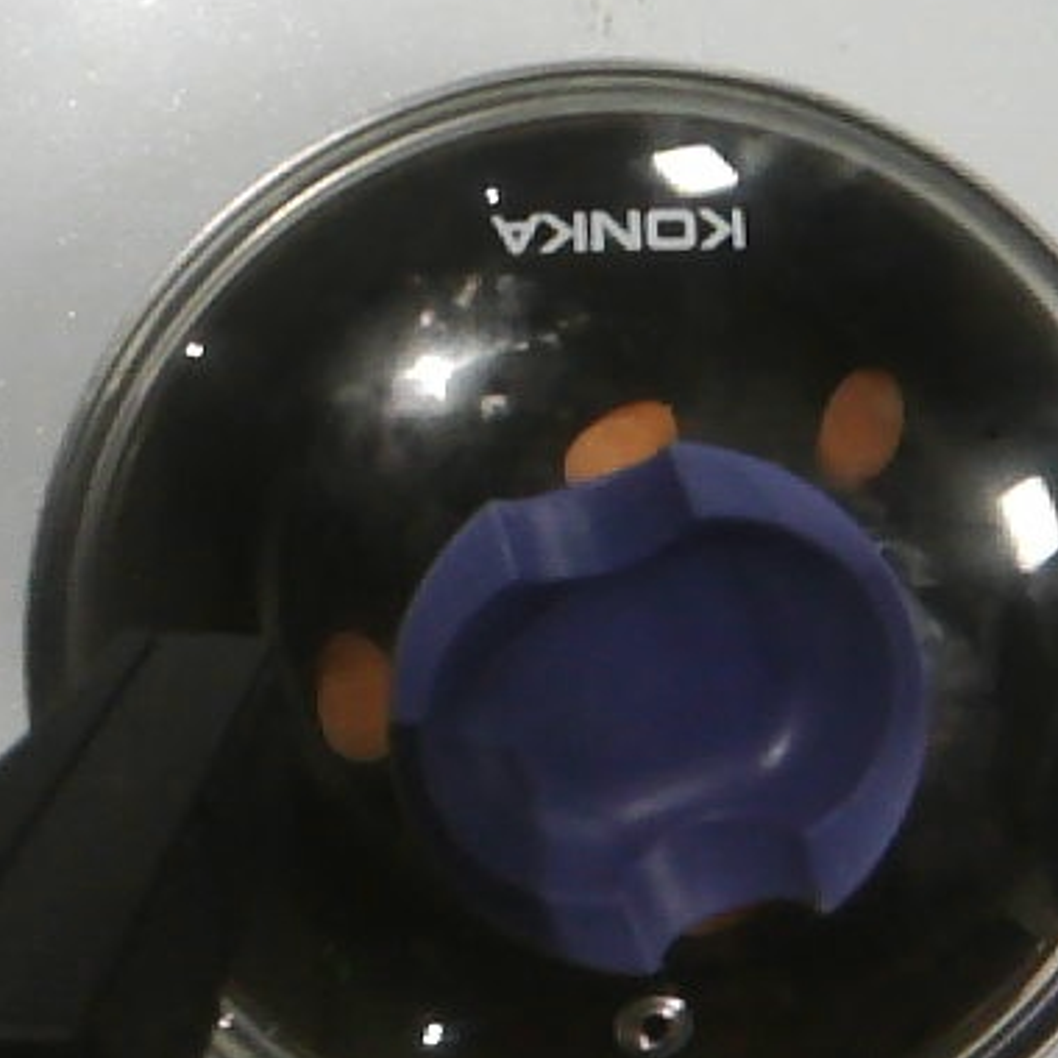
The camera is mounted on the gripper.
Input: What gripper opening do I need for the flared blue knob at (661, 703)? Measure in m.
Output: Just about 0.061 m.
